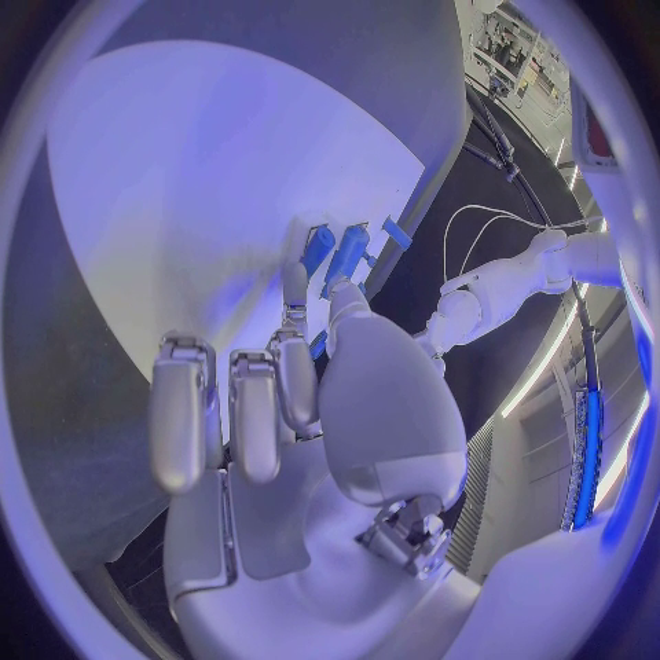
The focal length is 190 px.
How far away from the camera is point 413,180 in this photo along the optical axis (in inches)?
9.27

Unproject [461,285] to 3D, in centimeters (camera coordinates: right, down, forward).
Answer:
(28.9, -7.4, 32.0)

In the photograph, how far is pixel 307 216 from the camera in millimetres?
115

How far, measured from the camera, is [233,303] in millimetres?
109

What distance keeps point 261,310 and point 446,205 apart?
29.13 inches

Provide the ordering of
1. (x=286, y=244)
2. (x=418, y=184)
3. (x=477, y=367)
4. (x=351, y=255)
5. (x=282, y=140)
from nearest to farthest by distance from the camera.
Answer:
(x=282, y=140)
(x=286, y=244)
(x=351, y=255)
(x=418, y=184)
(x=477, y=367)

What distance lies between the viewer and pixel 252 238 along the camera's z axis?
0.298 ft

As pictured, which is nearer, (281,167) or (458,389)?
(281,167)

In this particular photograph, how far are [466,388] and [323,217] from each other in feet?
3.85

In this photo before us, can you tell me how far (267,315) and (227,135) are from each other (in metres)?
0.12

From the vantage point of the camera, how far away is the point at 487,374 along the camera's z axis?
0.79m

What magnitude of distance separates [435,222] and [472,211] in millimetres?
152

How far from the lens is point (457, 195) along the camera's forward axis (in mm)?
504

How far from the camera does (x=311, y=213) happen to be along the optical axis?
116 mm

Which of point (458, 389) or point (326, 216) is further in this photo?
point (458, 389)

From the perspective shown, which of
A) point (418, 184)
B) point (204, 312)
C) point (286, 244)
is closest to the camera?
point (204, 312)

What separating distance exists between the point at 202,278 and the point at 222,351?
6.2 cm

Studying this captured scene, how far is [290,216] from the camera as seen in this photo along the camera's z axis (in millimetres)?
103

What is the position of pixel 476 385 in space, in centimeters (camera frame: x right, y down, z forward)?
(88.8, 26.2, 83.7)

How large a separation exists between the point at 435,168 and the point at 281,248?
0.41 metres

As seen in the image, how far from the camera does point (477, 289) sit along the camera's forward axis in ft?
0.96

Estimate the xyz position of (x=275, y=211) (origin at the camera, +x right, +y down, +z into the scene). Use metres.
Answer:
(-0.026, -0.052, 0.092)
